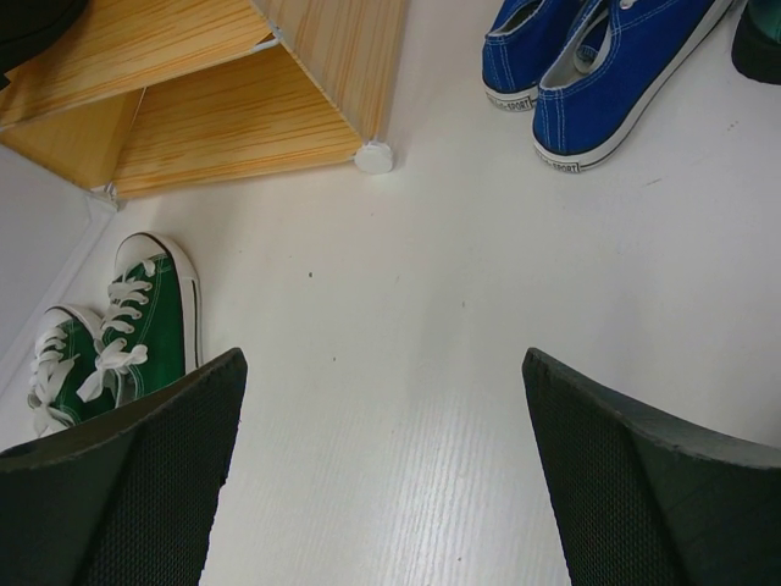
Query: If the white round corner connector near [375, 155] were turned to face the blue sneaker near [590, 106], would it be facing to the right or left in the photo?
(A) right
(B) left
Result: A
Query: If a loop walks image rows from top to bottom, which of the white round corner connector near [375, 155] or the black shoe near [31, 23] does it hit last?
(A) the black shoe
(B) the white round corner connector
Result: B
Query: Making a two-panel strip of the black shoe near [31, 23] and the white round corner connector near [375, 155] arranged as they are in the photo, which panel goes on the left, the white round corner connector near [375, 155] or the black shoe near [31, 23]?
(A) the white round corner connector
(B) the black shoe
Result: B
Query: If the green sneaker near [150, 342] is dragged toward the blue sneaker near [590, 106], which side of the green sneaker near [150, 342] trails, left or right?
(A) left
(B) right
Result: A
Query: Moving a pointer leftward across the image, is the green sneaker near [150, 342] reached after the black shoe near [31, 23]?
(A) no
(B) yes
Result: A
